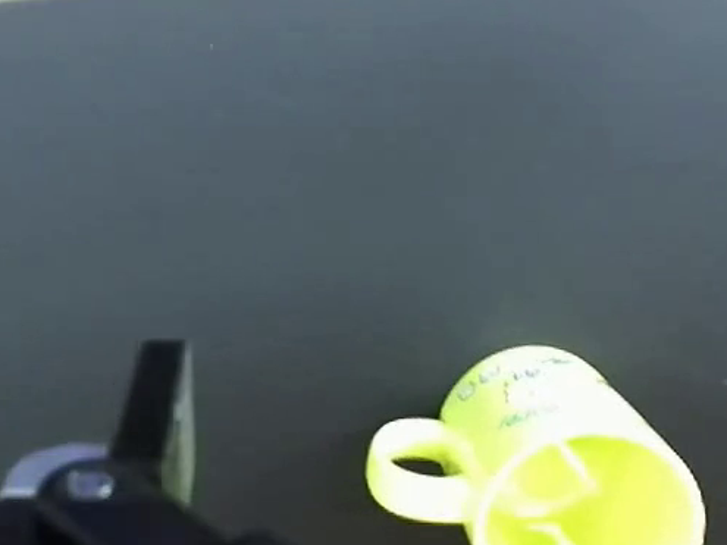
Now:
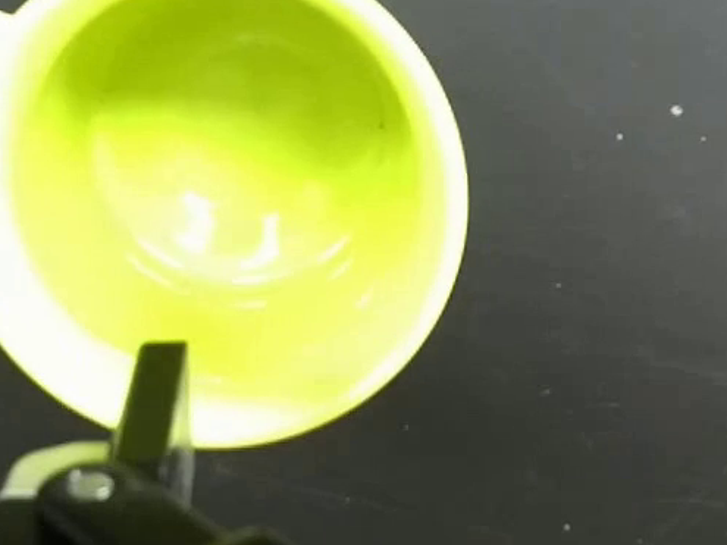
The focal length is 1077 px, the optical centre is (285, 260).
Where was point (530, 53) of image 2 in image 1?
[672, 350]
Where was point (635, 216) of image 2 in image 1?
out of view
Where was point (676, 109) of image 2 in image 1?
out of view
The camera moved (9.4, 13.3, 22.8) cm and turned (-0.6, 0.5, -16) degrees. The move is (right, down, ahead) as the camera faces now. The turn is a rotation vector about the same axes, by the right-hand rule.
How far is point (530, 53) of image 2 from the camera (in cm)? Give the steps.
In image 1: (672, 350)
Lens distortion: small
Corrected for the turn = (672, 350) rotated by (0.6, -0.5, 16) degrees = (623, 440)
Parallax in y = 440 - 53 = 387 px
Pixels from centre = 440 - 260 = 180 px
Depth = (focal length * move down - pixels from centre * move ahead) / parallax = (1077 * 13.3 - 180 * 22.8) / 387 = (14324.1 - 4104) / 387 = 10220.1 / 387 = 26.4 cm
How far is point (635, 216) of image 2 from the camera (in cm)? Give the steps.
In image 1: out of view, so can't triangulate
Estimated depth: about 27.3 cm
